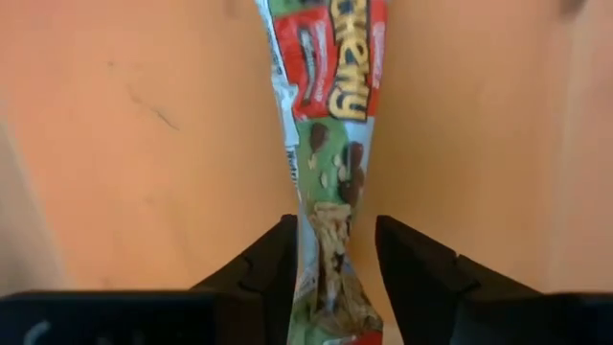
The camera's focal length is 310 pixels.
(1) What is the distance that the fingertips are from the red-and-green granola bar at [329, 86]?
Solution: 5.1 cm
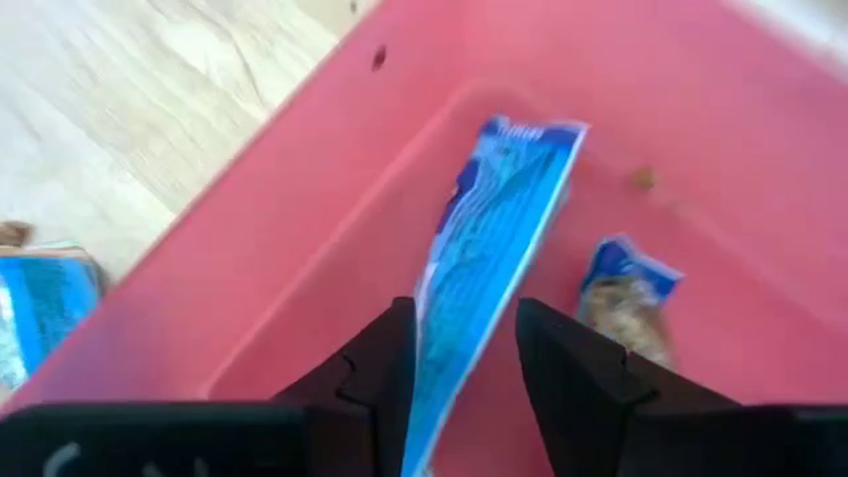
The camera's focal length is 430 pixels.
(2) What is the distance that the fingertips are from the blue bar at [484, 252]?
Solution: 1.8 cm
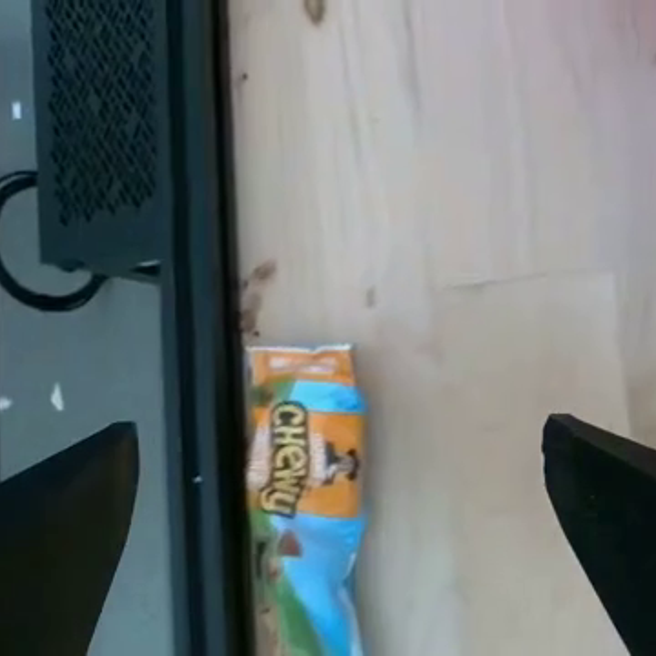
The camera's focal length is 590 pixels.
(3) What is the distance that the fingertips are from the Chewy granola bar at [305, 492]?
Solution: 6.0 cm
